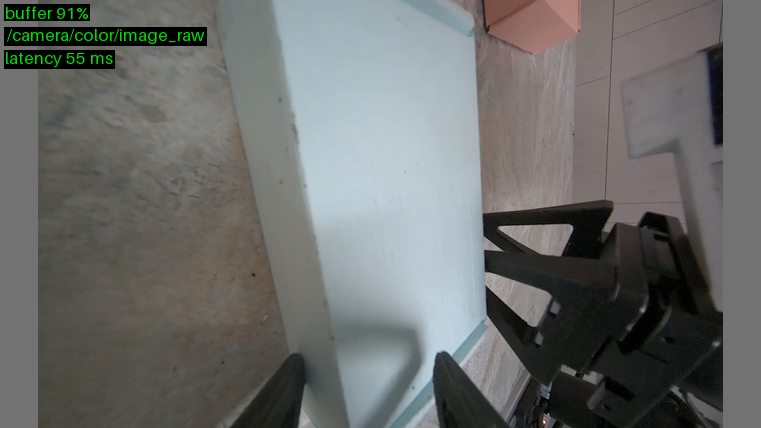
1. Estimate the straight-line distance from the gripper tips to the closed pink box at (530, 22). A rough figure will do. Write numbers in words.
twenty-nine centimetres
